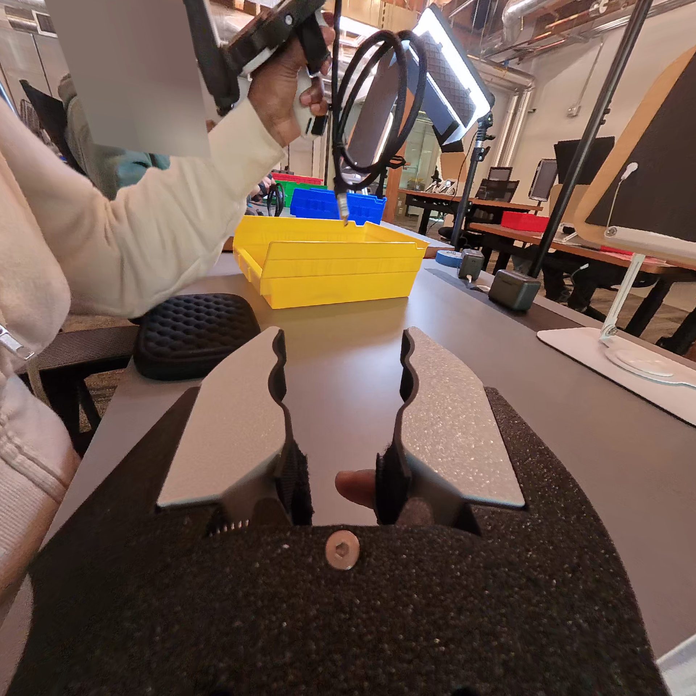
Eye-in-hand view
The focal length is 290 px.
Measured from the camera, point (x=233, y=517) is 0.065 m away.
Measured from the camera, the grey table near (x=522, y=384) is 0.339 m away.
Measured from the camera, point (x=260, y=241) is 0.560 m away.
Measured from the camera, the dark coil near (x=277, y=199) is 1.002 m away.
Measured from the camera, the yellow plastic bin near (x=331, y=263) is 0.435 m away.
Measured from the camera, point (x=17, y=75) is 3.491 m away.
